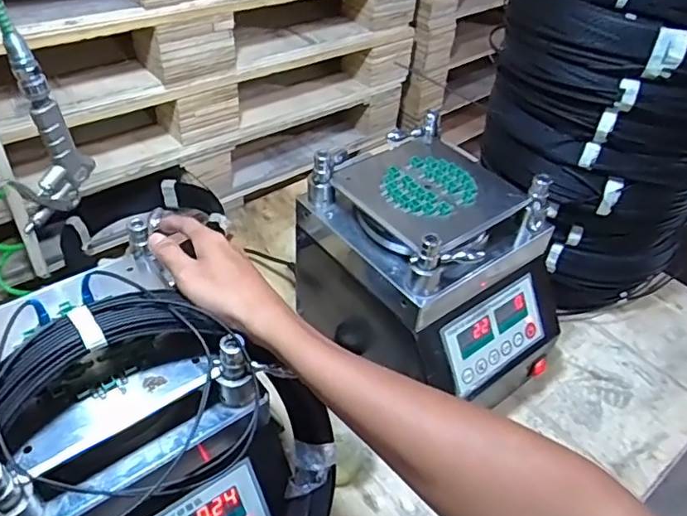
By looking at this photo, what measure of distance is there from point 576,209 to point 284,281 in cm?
44.8

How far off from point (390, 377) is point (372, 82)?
3.123ft

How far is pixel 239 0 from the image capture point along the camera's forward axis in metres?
0.923

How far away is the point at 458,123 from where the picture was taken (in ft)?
5.206

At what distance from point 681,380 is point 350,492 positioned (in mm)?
505

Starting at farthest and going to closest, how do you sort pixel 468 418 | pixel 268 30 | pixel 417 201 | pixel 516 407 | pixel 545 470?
pixel 268 30 → pixel 516 407 → pixel 417 201 → pixel 468 418 → pixel 545 470

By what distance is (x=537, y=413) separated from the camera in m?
0.761

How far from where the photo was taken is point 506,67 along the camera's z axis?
2.460 ft

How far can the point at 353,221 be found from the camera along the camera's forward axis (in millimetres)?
650

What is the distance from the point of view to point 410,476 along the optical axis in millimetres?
364

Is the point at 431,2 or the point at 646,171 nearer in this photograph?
the point at 646,171

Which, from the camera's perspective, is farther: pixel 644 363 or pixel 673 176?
pixel 644 363

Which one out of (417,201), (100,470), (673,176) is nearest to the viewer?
(100,470)

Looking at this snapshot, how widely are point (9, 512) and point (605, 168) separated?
688mm

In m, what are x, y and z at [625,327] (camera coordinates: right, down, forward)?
(0.435, 0.107, 0.878)

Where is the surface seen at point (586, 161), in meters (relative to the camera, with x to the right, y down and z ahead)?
(0.299, -0.120, 0.696)

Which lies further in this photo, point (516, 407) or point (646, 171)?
point (516, 407)

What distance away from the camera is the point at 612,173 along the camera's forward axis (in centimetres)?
69.9

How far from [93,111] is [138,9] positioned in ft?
0.567

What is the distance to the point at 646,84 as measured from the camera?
61.2cm

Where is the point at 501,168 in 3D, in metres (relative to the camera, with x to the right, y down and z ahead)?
(0.225, -0.128, 0.805)

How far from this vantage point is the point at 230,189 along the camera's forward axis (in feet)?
3.741

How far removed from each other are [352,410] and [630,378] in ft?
1.941
